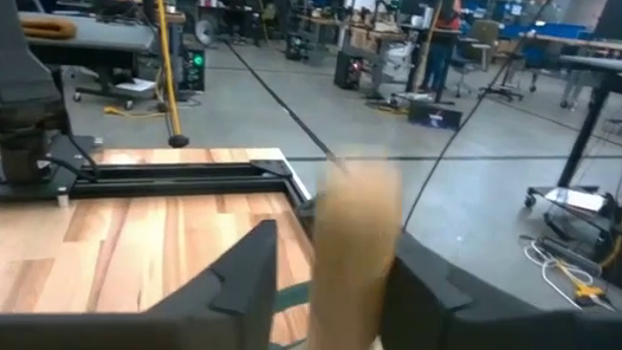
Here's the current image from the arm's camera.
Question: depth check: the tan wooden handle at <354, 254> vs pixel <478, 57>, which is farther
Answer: pixel <478, 57>

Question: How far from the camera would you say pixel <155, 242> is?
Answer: around 0.45 metres

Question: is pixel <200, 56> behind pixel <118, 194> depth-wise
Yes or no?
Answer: yes

